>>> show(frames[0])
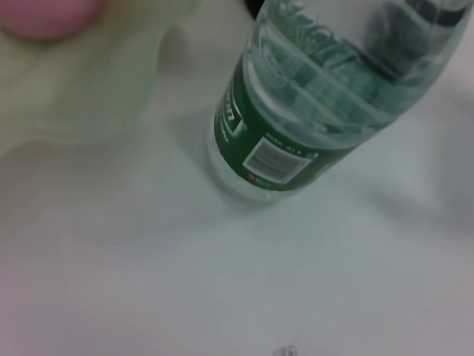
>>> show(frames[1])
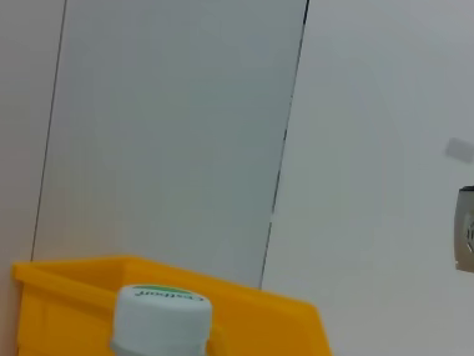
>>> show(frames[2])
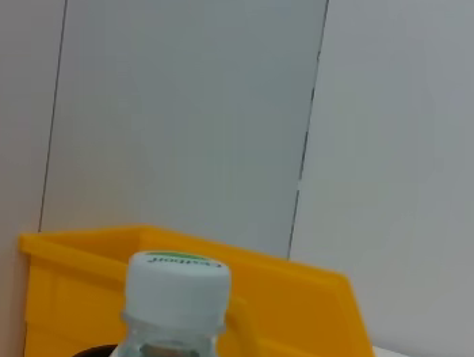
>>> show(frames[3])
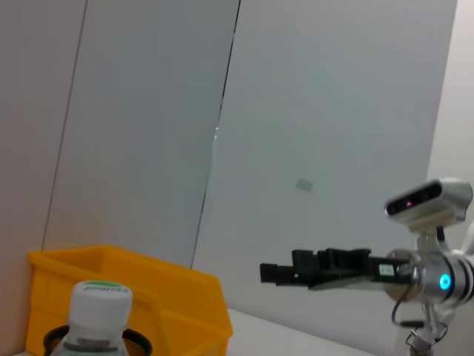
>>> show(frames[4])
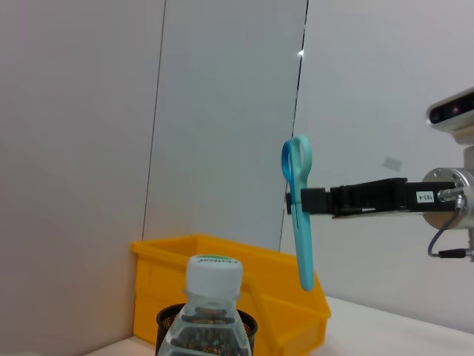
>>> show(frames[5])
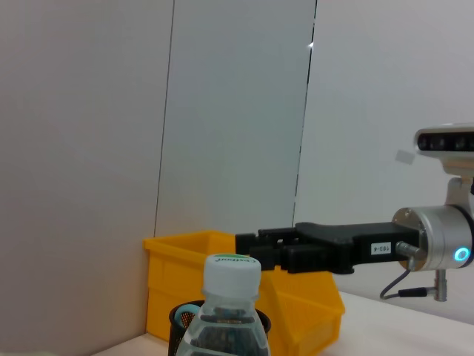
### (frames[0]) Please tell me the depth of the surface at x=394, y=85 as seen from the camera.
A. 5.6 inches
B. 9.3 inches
A

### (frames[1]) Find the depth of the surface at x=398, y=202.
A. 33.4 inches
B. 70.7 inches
A

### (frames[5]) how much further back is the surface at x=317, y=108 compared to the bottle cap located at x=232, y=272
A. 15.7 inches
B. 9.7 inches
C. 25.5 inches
C

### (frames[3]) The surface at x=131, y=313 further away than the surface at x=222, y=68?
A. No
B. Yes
A

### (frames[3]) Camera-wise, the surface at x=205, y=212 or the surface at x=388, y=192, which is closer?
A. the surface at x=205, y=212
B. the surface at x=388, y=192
B

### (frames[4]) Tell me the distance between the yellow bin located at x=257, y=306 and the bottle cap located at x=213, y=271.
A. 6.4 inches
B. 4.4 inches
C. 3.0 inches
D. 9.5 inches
D

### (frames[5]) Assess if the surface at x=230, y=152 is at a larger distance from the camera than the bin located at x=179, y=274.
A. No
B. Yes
B

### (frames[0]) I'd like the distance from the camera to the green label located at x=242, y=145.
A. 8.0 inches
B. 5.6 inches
A

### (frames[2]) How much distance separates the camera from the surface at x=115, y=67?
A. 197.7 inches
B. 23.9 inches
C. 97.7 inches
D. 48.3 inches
B

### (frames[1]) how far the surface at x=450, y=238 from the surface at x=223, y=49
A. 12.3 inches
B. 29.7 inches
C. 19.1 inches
A

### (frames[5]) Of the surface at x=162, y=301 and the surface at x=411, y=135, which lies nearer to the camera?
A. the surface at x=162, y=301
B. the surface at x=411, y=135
A

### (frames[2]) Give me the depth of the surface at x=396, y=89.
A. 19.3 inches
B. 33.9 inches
B

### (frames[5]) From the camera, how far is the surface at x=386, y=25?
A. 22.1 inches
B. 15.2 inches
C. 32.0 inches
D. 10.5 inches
C

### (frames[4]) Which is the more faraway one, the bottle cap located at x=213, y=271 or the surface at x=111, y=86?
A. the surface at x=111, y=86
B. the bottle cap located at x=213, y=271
A

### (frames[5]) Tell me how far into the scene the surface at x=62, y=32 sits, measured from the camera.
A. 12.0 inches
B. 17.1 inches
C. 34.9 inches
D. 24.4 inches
B

